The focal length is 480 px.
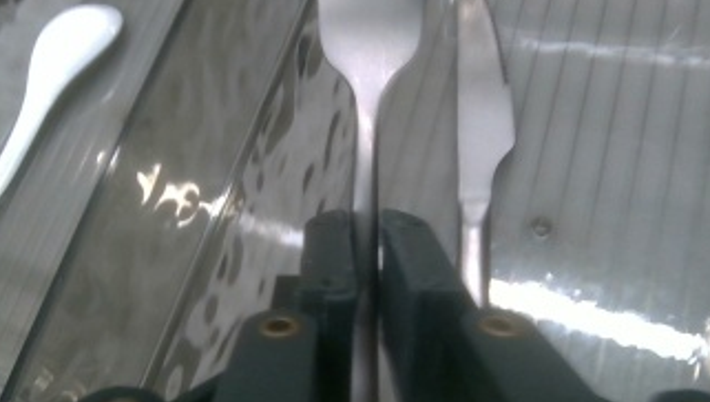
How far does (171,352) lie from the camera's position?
0.171 m

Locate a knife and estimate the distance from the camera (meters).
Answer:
[485, 118], 0.191 meters

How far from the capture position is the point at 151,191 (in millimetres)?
142

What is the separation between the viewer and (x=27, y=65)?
0.245m

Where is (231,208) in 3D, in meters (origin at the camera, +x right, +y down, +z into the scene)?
(-0.050, 0.003, 0.189)

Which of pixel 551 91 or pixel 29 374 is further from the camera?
pixel 551 91

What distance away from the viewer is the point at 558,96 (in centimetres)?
19.1

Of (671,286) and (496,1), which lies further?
(496,1)

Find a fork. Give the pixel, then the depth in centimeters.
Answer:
(361, 51), 11.9 centimeters

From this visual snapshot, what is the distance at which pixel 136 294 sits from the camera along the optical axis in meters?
0.144

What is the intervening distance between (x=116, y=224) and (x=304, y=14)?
0.131 metres

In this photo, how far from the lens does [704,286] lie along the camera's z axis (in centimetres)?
15.8

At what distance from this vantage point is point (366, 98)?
115 millimetres

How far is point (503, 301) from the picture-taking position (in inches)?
6.57

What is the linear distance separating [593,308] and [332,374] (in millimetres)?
122

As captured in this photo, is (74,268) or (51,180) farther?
(51,180)

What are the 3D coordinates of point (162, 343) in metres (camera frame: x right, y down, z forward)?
(-0.068, 0.051, 0.164)

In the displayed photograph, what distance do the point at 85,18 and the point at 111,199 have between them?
16.0 centimetres
